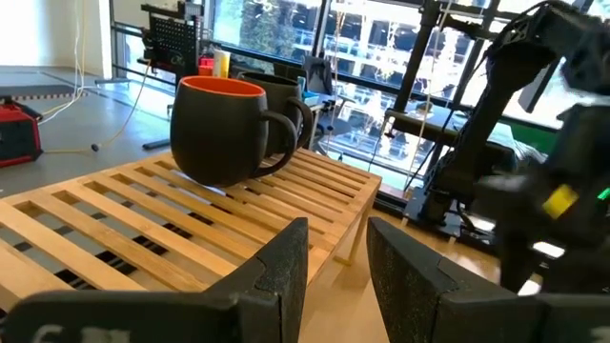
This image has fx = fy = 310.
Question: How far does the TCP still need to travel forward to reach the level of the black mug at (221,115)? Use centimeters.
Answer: 20.1 centimeters

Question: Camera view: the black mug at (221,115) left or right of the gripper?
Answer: left

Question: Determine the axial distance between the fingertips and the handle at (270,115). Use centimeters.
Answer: 22.3 centimeters

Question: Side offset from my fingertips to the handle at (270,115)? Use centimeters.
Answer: left: 5.0 centimeters

